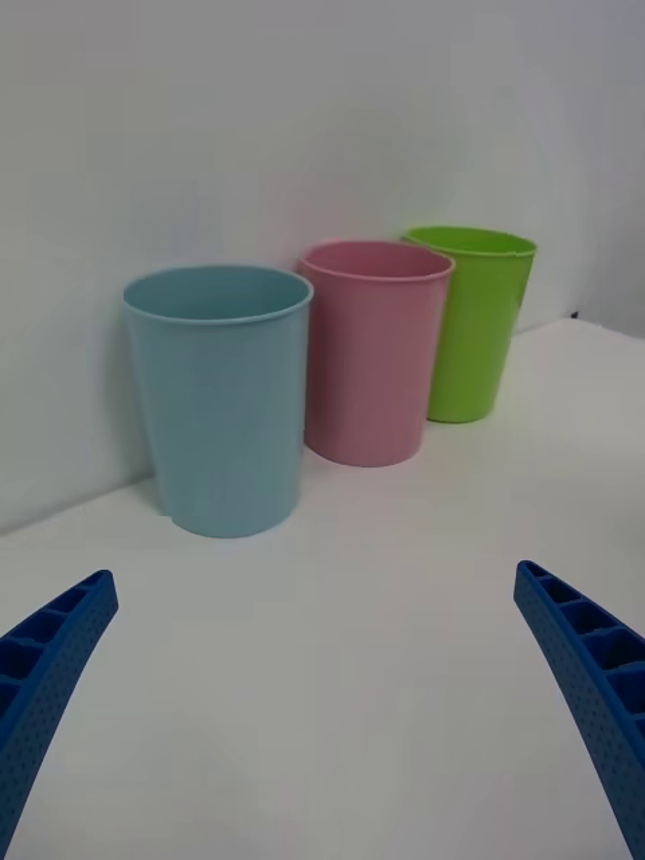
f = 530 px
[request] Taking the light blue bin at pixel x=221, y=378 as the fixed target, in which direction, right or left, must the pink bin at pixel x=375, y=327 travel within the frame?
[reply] Left.
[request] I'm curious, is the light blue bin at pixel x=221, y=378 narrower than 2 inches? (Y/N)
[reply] N.
